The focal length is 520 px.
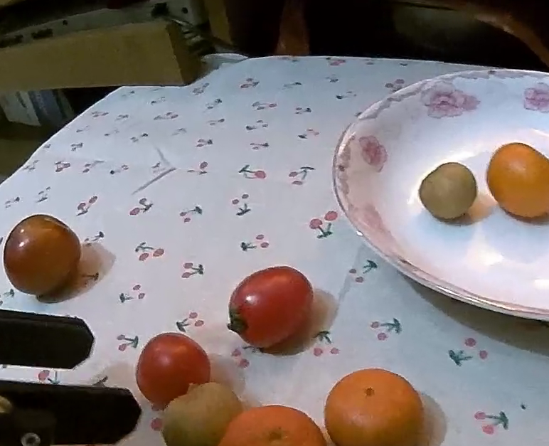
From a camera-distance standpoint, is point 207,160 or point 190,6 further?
point 190,6

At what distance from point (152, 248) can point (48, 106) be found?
505 mm

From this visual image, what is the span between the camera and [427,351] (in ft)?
0.532

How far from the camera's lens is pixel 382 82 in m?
0.314

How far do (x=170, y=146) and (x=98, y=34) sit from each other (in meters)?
0.160

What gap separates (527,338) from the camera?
0.513 ft

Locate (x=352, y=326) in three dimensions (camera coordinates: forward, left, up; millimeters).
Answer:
(177, -27, -35)

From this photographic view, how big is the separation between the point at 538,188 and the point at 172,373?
0.146m

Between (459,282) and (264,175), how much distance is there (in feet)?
0.390

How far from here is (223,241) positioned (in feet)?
0.750

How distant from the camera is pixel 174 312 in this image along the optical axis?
202 mm

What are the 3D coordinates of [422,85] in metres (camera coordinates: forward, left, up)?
(0.242, -0.069, 0.068)

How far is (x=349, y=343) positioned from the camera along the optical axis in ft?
0.564

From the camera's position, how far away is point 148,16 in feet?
1.319

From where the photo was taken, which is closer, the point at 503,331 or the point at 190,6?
the point at 503,331

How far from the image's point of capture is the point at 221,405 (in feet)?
0.450

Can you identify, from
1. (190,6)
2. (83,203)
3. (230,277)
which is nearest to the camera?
(230,277)

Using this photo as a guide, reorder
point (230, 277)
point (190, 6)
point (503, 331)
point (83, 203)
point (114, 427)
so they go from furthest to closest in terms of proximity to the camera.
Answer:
point (190, 6) → point (83, 203) → point (230, 277) → point (503, 331) → point (114, 427)

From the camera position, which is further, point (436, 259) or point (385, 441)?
point (436, 259)

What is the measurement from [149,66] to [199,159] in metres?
0.139

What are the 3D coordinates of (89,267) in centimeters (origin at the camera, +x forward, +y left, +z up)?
(23.6, 8.6, -1.9)

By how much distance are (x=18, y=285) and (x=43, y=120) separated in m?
0.530

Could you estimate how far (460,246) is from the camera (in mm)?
188
